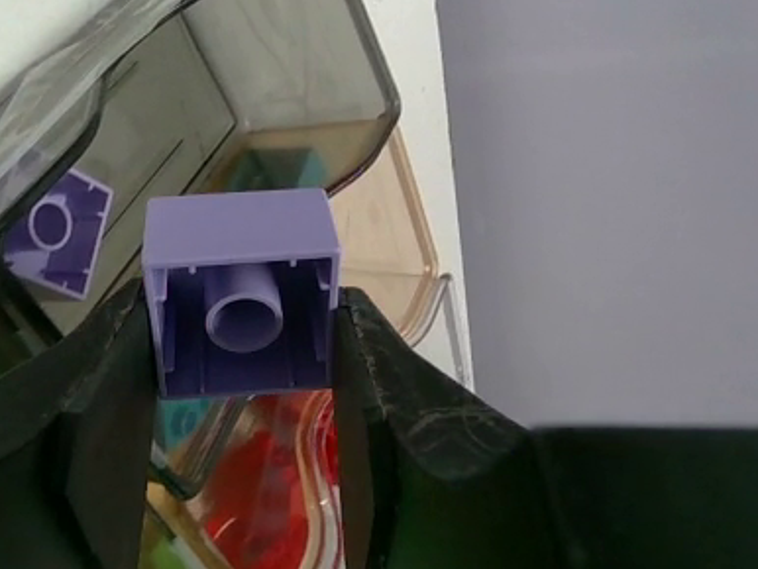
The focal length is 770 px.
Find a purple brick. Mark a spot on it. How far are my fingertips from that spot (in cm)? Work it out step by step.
Where the fingertips would meet: at (248, 302), depth ≈ 14.9 cm
Purple brick: at (240, 265), depth ≈ 13.2 cm
Ahead = object depth - fingertip depth = 13.2 - 14.9 = -1.7 cm
Right of the fingertips ≈ -0.1 cm
Down from the fingertips ≈ -0.8 cm
Distance = sqrt(ahead^2 + right^2 + down^2) = sqrt((-1.7)^2 + (-0.1)^2 + (-0.8)^2) = 1.9 cm
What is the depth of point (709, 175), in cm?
51.1
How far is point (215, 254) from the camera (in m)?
0.127
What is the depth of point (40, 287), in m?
0.197
